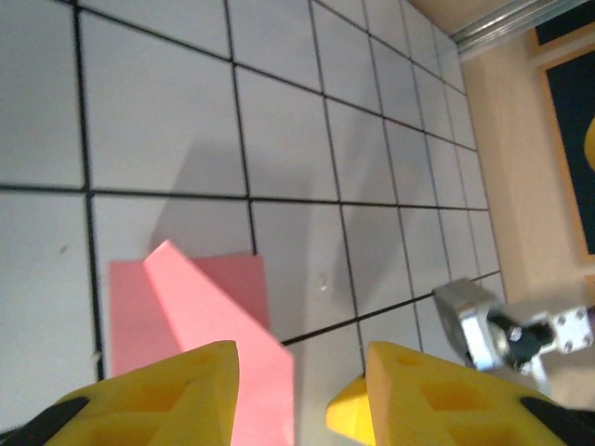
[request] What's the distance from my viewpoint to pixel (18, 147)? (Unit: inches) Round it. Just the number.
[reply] 6
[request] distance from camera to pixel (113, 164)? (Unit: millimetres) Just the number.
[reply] 190
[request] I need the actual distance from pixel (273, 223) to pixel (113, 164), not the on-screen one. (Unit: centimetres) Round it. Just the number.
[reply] 11
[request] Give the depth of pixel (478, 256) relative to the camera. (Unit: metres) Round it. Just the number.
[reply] 0.53
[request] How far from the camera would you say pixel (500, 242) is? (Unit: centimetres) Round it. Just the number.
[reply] 61
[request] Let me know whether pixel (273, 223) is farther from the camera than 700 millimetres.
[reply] No
